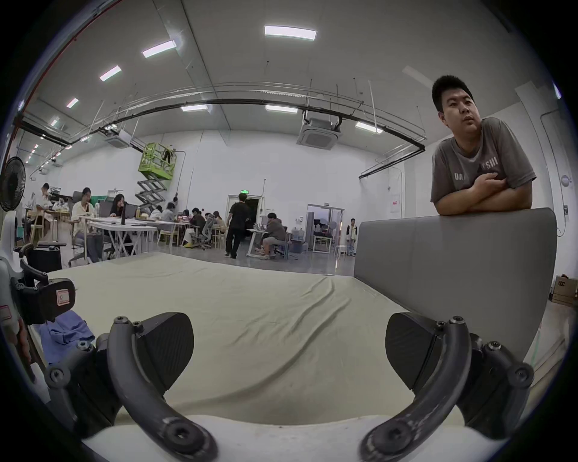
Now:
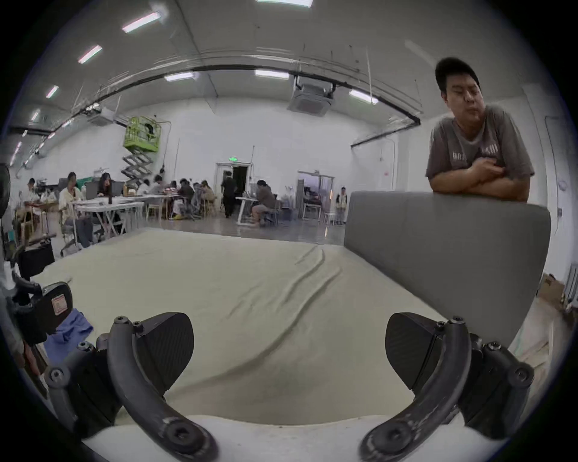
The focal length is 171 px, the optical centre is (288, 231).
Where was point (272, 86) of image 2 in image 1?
[282, 120]
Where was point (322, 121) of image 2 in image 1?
[331, 155]
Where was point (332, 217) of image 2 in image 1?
[342, 248]
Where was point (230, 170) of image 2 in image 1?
[242, 202]
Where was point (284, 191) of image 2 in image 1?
[295, 223]
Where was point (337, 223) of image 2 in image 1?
[347, 254]
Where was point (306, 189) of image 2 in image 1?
[315, 221]
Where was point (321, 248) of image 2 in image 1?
[330, 279]
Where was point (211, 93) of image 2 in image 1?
[225, 126]
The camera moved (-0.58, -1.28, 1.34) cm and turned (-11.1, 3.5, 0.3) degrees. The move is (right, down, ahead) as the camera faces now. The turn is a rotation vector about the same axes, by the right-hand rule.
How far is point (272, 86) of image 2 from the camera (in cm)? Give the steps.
Match in image 1: (282, 120)
Lens distortion: too large to triangulate
Depth by eye ≈ 502.7 cm
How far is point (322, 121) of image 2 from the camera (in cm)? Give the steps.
Match in image 1: (331, 155)
Lens distortion: too large to triangulate
Depth by eye ≈ 655.4 cm
